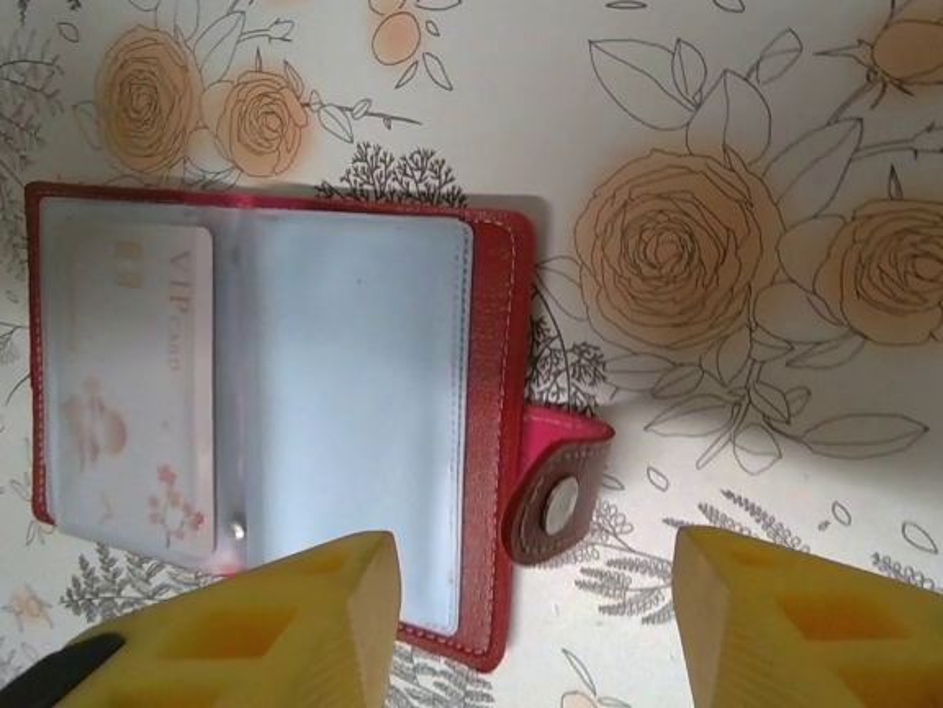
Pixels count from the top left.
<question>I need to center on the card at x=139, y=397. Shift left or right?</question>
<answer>Left, judging by the image.</answer>
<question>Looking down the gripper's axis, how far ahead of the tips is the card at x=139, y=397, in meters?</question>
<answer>0.088m in the pointing direction.</answer>
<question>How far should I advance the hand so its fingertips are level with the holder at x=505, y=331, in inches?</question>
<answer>2.1in.</answer>
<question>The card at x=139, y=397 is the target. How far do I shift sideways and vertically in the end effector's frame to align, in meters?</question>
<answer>You'd move 0.113m to the left and 0.028m down.</answer>
